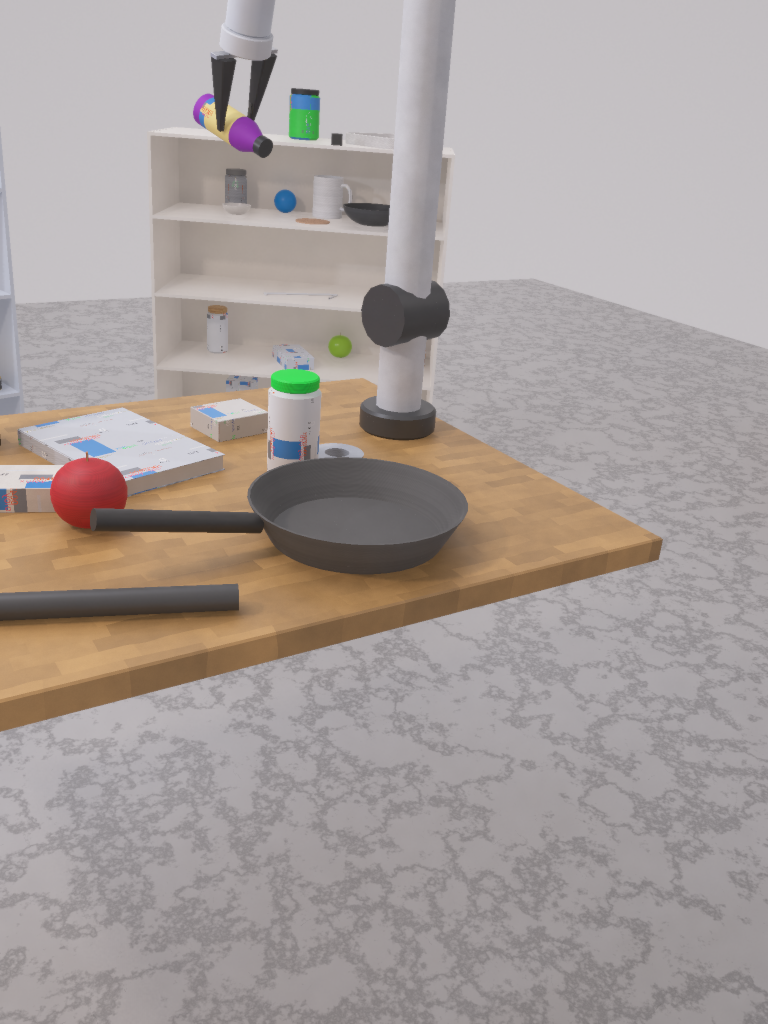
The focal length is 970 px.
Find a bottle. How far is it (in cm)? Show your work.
Pixel: (234, 127)
Opposite edges: (224, 140), (241, 114)
Apparent size = √((241 - 224)² + (140 - 114)²) = 31 px
Actual size ≈ 4.6 cm
Distance from the camera = focal length × actual size / apparent size = 970 × 4.6 / 31 = 143.9 cm
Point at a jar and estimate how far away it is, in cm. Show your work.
Pixel: (293, 417)
Opposite edges: (293, 461), (295, 369)
Apparent size = √((295 - 293)² + (461 - 369)²) = 92 px
Actual size ≈ 11.1 cm
Distance from the camera = focal length × actual size / apparent size = 970 × 11.1 / 92 = 117.0 cm
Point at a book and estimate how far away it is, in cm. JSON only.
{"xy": [125, 447], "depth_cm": 120.5}
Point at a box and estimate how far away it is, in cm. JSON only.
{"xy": [229, 420], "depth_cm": 130.2}
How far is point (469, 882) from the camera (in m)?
1.65
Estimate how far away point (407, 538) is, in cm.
105.9
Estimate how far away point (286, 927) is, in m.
1.54
